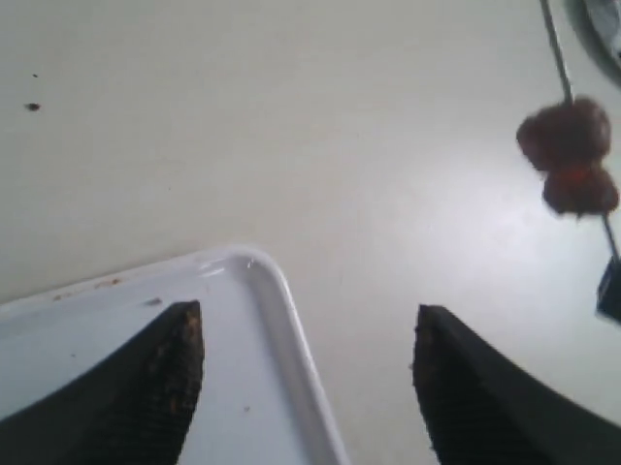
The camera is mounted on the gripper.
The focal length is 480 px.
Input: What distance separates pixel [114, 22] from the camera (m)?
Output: 0.273 m
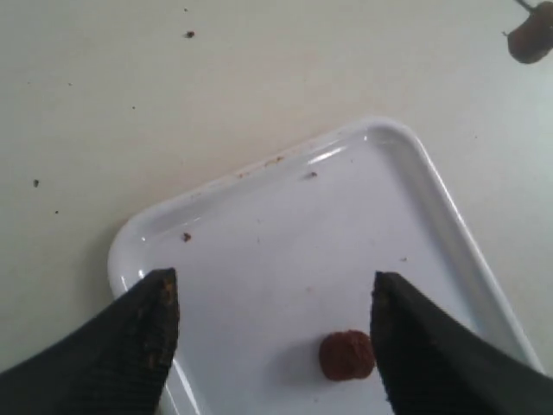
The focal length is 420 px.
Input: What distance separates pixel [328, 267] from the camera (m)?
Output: 0.247 m
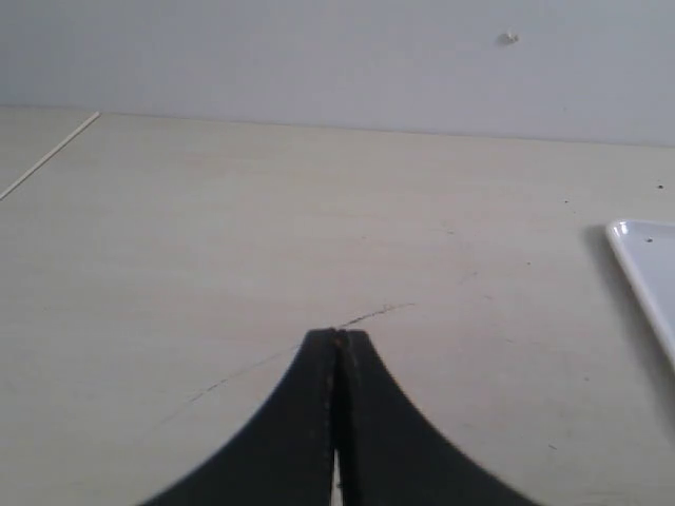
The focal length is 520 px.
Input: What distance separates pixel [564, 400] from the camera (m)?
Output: 0.336 m
